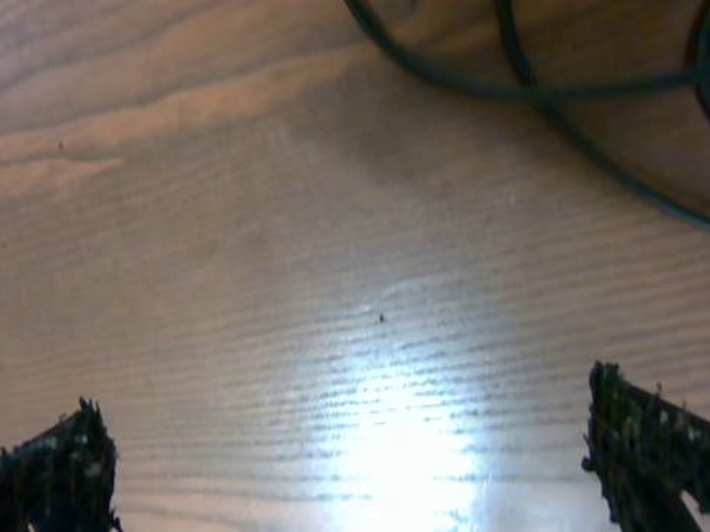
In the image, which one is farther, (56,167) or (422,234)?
(56,167)

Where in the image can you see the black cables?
[527,90]

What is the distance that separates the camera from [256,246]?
0.201 metres

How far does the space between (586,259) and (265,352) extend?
0.131m

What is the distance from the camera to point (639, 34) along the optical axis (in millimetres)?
154

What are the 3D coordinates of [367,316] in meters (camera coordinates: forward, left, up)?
(0.193, -0.005, -0.020)

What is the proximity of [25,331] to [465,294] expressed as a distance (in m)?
0.224

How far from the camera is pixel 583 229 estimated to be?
168mm

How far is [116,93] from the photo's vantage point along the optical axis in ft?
0.681

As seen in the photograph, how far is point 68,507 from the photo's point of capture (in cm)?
8.2

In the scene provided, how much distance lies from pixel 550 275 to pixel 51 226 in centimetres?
22.7

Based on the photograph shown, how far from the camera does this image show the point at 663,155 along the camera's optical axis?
0.517 feet

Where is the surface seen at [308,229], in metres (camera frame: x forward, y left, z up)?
(0.194, 0.019, 0.015)

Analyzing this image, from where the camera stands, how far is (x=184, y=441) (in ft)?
0.743

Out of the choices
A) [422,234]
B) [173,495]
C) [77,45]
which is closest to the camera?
[422,234]

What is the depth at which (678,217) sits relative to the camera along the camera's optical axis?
0.157 m

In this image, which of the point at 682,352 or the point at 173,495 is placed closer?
the point at 682,352

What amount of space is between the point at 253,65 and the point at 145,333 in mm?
131
